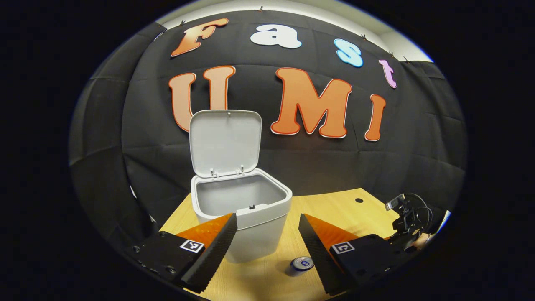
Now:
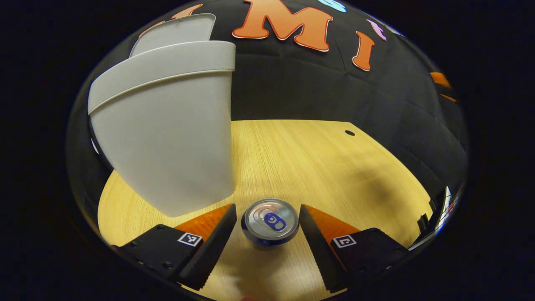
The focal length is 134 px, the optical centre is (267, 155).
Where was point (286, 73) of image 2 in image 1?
[312, 162]
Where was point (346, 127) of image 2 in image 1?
[357, 194]
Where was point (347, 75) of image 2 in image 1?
[359, 152]
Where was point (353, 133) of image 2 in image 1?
[362, 200]
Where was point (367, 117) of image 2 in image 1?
[376, 179]
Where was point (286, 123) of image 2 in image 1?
[309, 198]
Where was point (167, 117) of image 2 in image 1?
[259, 233]
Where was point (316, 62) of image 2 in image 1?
[334, 149]
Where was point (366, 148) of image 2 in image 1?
[370, 212]
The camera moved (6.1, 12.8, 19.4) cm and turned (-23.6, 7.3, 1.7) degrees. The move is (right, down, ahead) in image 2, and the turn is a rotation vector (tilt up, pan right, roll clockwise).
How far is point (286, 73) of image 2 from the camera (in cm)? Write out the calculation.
Match in image 1: (312, 162)
Lens distortion: too large to triangulate
Estimated depth ≈ 41.5 cm
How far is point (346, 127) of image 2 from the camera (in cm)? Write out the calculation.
Match in image 1: (357, 194)
Lens distortion: too large to triangulate
Estimated depth ≈ 64.1 cm
